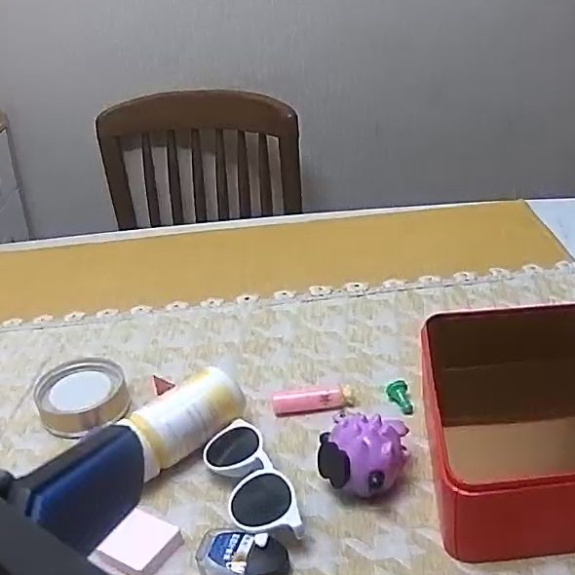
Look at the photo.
<question>Assuming the lens faces north, is the purple spiky toy east or west of the tape roll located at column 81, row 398?</question>
<answer>east</answer>
<question>Of the left or right border of the picture, which does the tape roll sit away from?</question>
<answer>right</answer>
